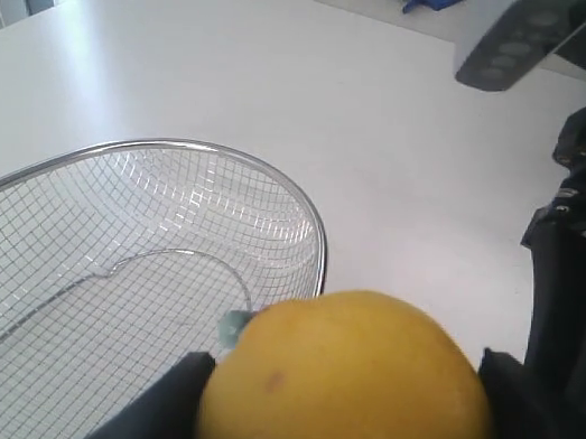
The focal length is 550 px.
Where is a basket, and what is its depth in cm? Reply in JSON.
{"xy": [208, 151], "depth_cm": 35.2}
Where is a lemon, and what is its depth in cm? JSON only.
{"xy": [345, 418], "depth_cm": 8.5}
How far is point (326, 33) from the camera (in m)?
0.648
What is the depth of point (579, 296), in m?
0.143
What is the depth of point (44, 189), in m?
0.331
